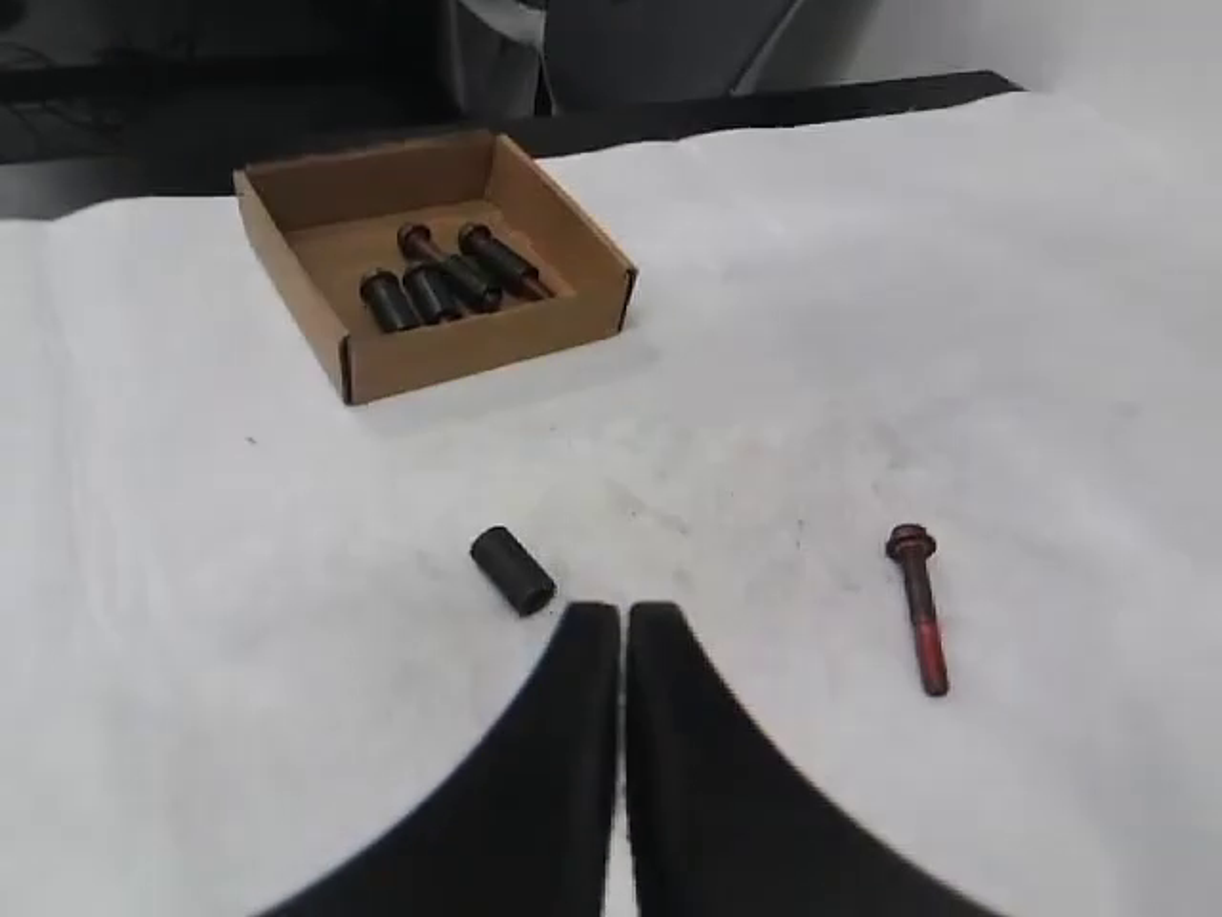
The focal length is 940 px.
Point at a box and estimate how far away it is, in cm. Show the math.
Position in the image: (325, 218)
Edges: (280, 292), (580, 210)
Size in pixels = sqrt((580 - 280)^2 + (292 - 210)^2) = 311 px
True size: about 16.0 cm
Distance = focal length * true size / size in pixels = 940 * 16.0 / 311 = 48.4 cm
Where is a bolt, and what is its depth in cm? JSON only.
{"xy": [909, 545], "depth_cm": 39.4}
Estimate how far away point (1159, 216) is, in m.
0.683
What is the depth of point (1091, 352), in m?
0.540
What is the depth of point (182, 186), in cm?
54.7
